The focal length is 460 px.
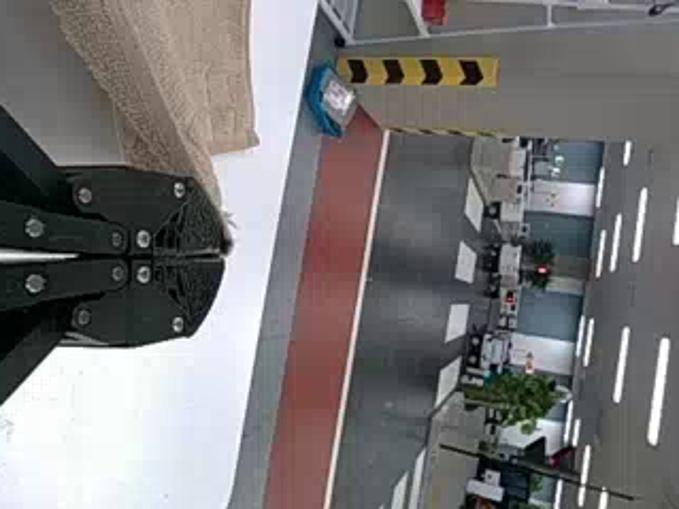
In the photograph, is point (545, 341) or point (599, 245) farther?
point (545, 341)

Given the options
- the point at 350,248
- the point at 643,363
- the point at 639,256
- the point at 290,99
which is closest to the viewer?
the point at 290,99

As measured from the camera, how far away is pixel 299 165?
86.19 inches

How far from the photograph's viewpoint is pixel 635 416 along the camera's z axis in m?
6.13

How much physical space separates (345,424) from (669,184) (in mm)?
5938

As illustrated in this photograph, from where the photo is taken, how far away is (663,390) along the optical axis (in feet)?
16.77

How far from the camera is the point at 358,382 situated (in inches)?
135.79

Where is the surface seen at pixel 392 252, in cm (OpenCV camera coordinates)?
(44.2, -1.7, 377.3)

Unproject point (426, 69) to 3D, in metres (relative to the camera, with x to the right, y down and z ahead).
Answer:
(0.414, -0.875, 2.149)

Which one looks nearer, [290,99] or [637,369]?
[290,99]

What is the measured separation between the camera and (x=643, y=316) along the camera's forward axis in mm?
6475

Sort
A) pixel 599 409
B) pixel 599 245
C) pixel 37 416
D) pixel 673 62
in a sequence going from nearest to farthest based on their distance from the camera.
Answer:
pixel 37 416, pixel 673 62, pixel 599 409, pixel 599 245

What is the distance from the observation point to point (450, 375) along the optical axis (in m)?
7.38

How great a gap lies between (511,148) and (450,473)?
5821 millimetres

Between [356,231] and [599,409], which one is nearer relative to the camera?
[356,231]

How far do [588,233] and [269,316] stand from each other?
42.891 ft

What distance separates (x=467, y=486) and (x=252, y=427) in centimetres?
1059.0

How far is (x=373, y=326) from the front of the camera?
358.5cm

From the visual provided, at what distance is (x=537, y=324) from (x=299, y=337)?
12.68m

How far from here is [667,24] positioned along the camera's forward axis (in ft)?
5.66

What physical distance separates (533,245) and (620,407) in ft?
22.76

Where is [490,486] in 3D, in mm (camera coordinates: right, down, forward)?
(3827, 5882, 11362)

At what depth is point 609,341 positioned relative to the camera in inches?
345.50
